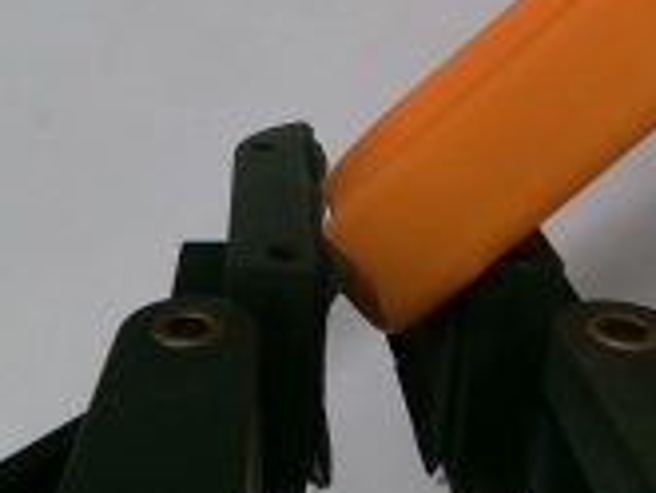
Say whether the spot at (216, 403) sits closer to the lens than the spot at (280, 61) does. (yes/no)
Yes

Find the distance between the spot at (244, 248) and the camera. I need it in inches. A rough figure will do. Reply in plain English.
I'd say 3 inches.

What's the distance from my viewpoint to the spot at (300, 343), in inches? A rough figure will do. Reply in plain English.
I'd say 3 inches.

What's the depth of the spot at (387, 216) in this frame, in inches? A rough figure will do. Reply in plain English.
The depth is 4 inches.

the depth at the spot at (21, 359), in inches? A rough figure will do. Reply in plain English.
Its depth is about 11 inches.

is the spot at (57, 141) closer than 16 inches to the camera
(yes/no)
Yes

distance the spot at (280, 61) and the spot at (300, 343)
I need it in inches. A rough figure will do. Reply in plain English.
Around 9 inches.

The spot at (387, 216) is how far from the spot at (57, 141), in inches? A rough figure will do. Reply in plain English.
approx 9 inches

